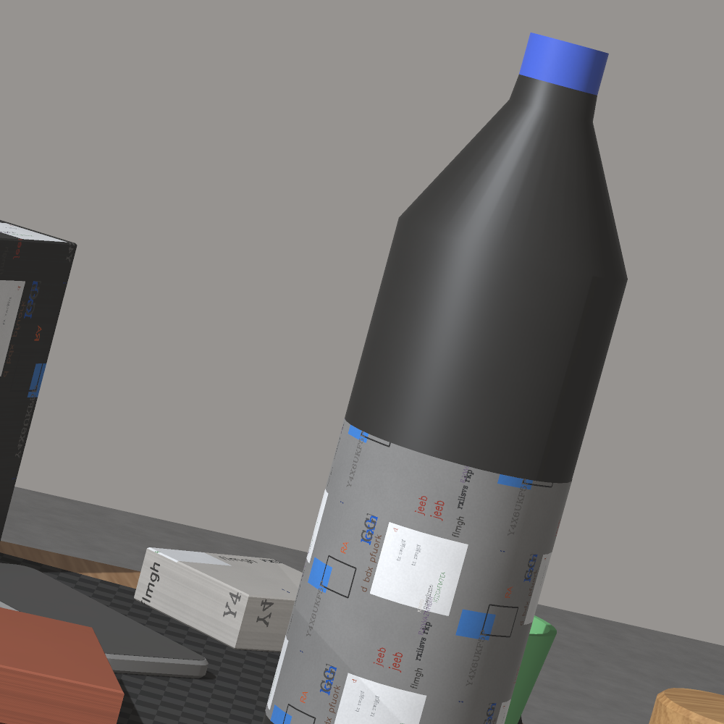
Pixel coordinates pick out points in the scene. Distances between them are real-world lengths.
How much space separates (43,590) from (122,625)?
0.165 feet

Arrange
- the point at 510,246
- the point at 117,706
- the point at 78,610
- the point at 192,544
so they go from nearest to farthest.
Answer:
the point at 510,246 → the point at 117,706 → the point at 78,610 → the point at 192,544

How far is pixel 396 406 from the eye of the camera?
117.1 cm

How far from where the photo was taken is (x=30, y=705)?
4.121ft

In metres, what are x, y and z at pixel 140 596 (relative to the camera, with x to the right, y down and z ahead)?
(-0.107, 0.114, 1.562)

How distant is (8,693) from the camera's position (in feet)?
4.113

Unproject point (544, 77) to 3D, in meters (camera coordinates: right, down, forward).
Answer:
(0.067, -0.104, 1.178)

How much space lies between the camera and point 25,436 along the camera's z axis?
155.9 centimetres

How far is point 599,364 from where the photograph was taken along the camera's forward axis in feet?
3.893

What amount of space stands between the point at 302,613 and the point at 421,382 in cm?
10.1

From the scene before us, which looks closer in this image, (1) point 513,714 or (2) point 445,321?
(2) point 445,321

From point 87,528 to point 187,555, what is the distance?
13.594ft

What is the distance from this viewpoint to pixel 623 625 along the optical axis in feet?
20.300

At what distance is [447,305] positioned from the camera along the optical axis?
3.811 ft

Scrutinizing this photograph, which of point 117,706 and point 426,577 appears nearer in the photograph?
point 426,577

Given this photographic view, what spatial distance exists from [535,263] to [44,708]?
10.69 inches

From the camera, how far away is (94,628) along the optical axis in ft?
4.713
